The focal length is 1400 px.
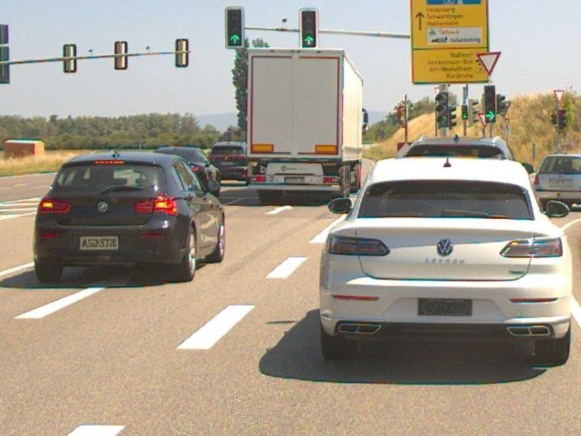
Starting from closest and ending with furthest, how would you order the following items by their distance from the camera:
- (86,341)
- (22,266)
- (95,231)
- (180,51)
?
(86,341), (95,231), (22,266), (180,51)

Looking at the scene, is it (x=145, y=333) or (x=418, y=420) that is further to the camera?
(x=145, y=333)

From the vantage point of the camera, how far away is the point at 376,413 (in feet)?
27.0

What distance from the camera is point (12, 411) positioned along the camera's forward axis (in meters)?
8.51

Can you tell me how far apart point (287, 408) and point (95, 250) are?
7.35 metres

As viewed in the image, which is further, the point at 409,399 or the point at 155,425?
the point at 409,399

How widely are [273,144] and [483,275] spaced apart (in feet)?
92.1

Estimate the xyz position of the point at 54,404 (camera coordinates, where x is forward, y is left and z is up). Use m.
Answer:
(8.74, 1.41, -1.06)

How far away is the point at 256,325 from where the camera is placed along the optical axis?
40.1 feet

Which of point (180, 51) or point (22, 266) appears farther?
point (180, 51)

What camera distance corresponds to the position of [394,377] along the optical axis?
31.0 feet

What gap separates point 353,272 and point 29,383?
220 centimetres

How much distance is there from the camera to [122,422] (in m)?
8.09

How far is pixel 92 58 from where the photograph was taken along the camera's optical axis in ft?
231

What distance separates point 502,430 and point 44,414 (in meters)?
2.68

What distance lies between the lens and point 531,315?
916cm

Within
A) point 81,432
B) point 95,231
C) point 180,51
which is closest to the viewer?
point 81,432

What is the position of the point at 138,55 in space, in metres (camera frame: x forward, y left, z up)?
(70.45, 7.45, 7.71)

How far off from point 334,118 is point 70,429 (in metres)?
29.2

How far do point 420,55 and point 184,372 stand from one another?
3806 cm

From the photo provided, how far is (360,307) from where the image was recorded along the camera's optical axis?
927cm

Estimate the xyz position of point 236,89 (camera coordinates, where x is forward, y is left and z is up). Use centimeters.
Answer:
(3713, 139, 322)

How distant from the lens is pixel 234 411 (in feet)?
27.4
